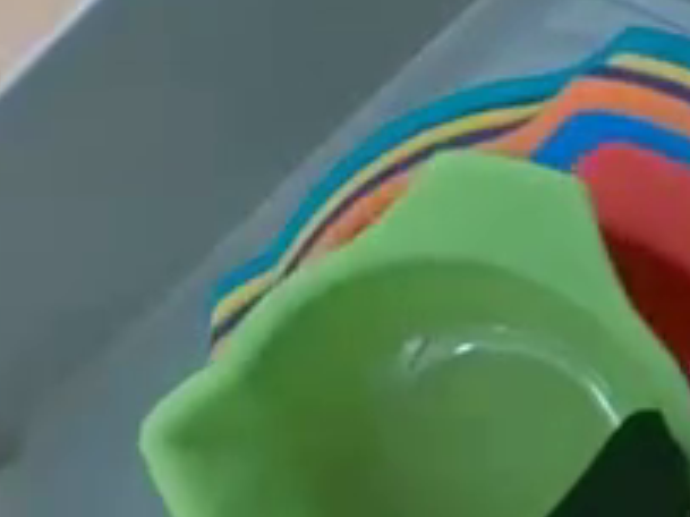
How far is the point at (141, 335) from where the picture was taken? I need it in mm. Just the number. 211
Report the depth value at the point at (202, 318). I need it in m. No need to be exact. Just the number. 0.21
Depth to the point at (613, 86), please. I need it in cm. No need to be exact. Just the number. 13
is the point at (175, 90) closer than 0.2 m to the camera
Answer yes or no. Yes.
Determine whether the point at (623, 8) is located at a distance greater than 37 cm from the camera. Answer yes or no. No.
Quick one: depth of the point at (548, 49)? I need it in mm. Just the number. 191
